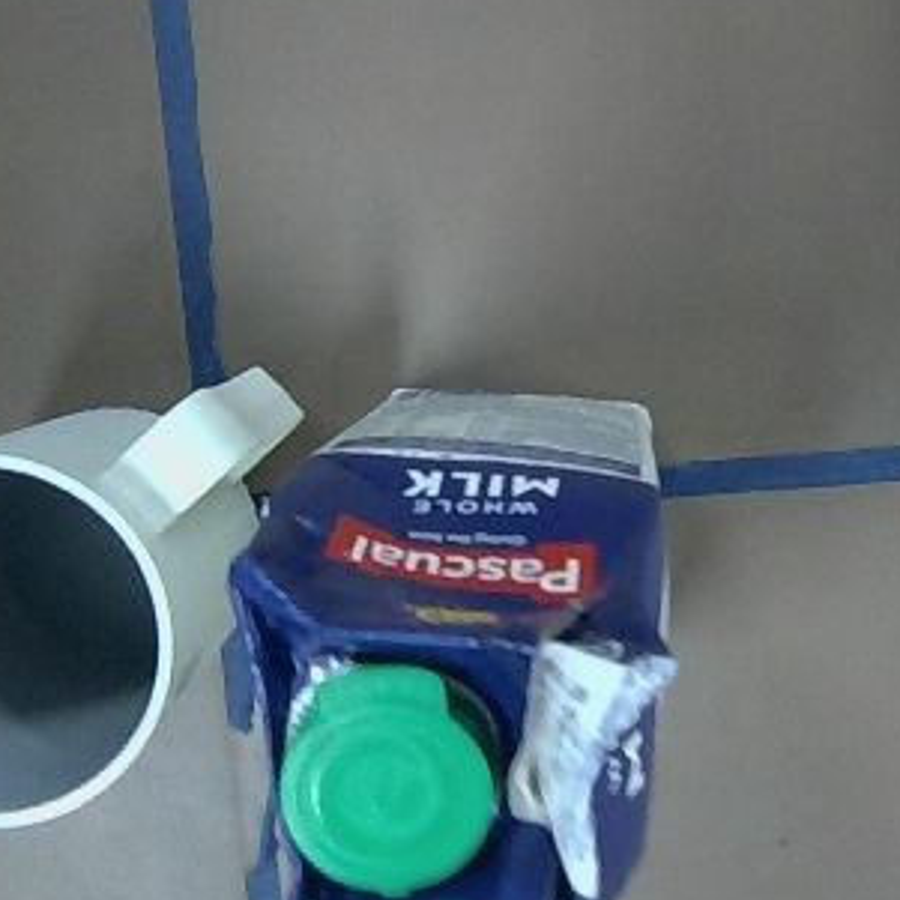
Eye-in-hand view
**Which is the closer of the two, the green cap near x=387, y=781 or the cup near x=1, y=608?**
The green cap

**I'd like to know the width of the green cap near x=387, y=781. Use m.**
0.03 m

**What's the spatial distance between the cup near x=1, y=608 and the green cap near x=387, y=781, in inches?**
9 in

